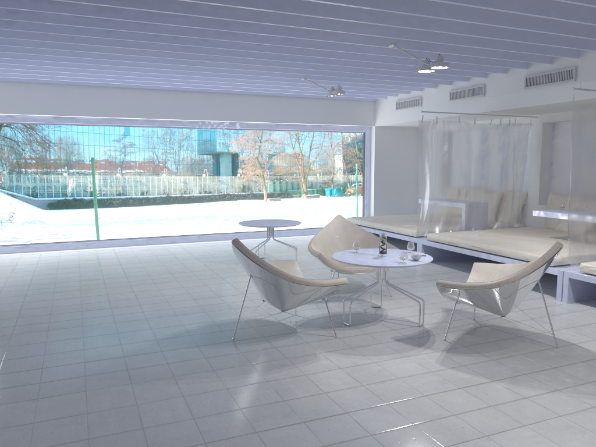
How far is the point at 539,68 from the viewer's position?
6.21 meters

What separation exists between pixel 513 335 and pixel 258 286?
1976 millimetres

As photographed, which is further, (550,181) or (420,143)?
(550,181)

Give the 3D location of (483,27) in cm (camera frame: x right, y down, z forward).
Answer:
(169, -180, 472)

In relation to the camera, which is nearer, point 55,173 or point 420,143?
point 420,143

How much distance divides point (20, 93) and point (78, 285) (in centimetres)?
342

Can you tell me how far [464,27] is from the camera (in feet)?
15.2

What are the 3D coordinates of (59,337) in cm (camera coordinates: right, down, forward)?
(-180, 86, 388)

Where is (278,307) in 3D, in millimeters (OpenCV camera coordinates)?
(-145, 624, 3832)

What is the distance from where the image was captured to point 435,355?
3.51 meters

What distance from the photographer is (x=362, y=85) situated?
7831 mm

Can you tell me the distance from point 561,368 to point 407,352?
0.97m

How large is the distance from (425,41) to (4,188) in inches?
296

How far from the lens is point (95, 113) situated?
7.70 meters

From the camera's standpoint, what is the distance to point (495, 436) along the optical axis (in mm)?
2468

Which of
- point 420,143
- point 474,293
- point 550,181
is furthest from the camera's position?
point 550,181

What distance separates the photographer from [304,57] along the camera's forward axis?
233 inches

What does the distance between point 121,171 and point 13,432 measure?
25.0 feet

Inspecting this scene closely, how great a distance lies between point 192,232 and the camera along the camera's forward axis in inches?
404

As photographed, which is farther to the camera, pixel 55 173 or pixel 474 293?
pixel 55 173

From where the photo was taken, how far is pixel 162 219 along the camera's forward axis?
10003 mm

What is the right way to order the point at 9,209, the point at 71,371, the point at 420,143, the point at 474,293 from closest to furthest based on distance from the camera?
1. the point at 71,371
2. the point at 474,293
3. the point at 420,143
4. the point at 9,209

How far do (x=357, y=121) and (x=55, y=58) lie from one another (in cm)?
528
